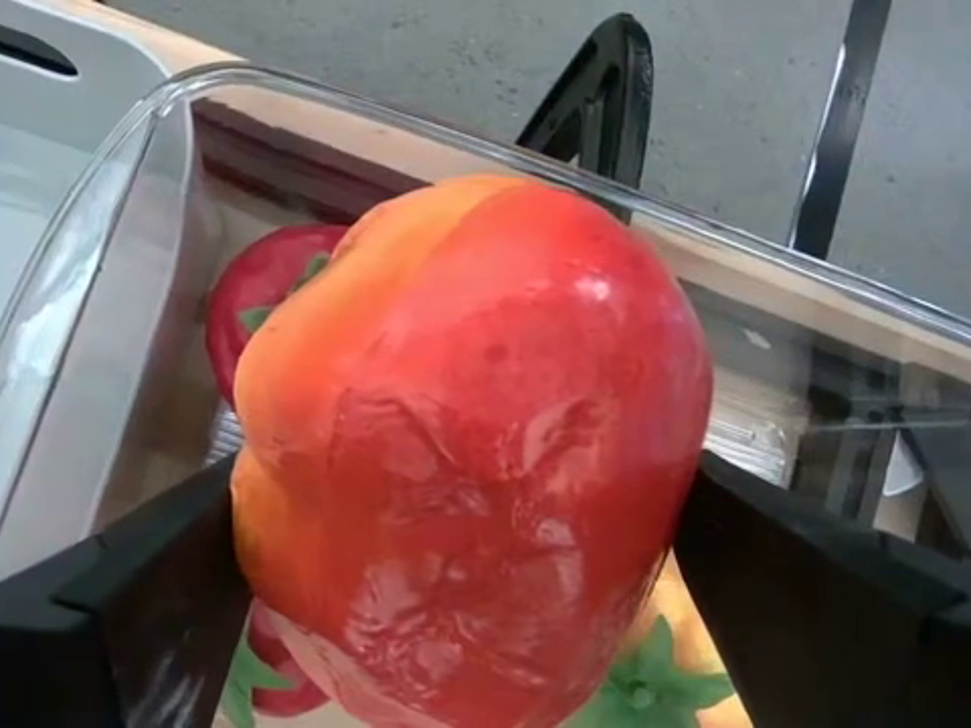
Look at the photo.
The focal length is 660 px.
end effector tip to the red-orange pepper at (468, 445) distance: 3.7 centimeters
